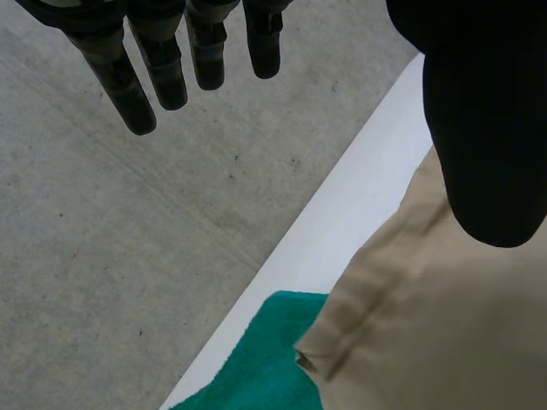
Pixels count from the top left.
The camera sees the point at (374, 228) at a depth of 15.0 inches.
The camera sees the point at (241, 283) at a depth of 24.8 inches.
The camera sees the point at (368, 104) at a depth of 31.0 inches.
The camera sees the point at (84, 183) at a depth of 22.0 inches.
